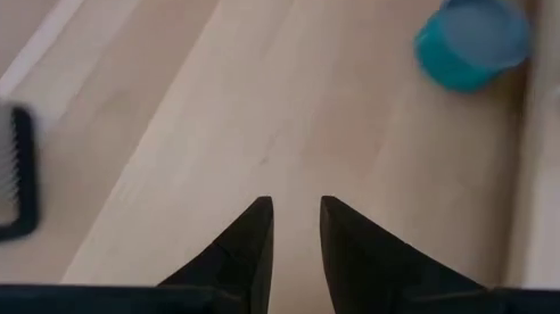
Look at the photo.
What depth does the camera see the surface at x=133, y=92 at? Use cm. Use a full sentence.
As far as I can tell, the surface at x=133, y=92 is 22.5cm from the camera.

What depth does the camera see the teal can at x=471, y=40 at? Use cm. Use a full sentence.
The z-distance from the camera to the teal can at x=471, y=40 is 25.0cm.

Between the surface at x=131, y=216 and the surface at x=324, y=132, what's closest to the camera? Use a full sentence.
The nearer to the camera, of the surface at x=131, y=216 and the surface at x=324, y=132, is the surface at x=131, y=216.

